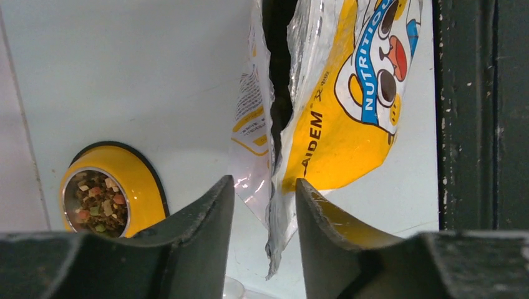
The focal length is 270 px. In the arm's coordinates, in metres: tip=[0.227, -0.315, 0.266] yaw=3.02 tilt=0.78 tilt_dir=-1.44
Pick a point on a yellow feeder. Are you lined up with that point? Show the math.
Yellow feeder: pixel (109, 159)
Spot straight below the gripper: (305, 139)
Error right in the picture ≈ -0.322 m
Error up in the picture ≈ -0.036 m
Picture right, in the arm's axes = (cos(yaw), sin(yaw)) = (cos(3.02), sin(3.02)) = (-0.993, 0.121)
Picture up, in the arm's axes = (-sin(yaw), cos(yaw)) = (-0.121, -0.993)
Move = error right · picture right + error up · picture up = -0.322 · (-0.993, 0.121) + (-0.036) · (-0.121, -0.993) = (0.324, -0.003) m
Target = tip + move = (0.227, -0.315) + (0.324, -0.003) = (0.551, -0.318) m
Distance to move = √(0.324² + (-0.003)²) = 0.324 m
Lined up (within 0.02 m)? 0.324 ≥ 0.02, so no
